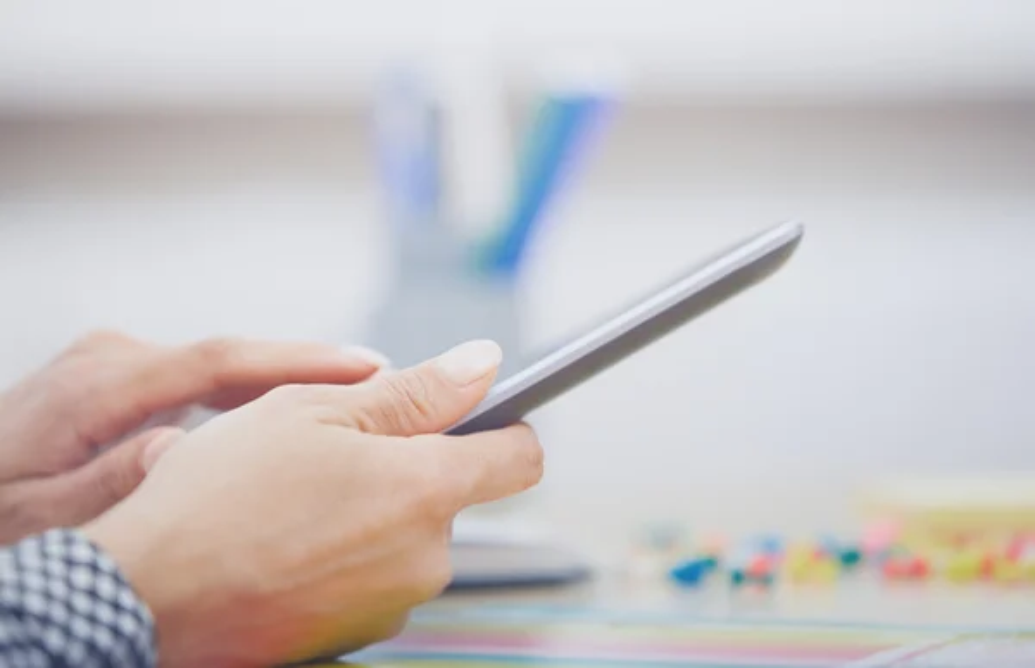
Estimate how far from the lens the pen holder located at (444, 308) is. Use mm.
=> 995 mm
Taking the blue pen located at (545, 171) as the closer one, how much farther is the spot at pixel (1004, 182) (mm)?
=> 251 mm
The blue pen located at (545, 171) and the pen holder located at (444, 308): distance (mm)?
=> 89 mm
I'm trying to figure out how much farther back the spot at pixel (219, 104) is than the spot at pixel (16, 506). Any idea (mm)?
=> 529 mm
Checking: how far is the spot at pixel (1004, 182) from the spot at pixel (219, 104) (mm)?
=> 486 mm
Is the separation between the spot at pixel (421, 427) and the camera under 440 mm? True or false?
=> false
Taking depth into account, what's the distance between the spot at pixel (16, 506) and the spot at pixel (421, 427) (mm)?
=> 198 mm
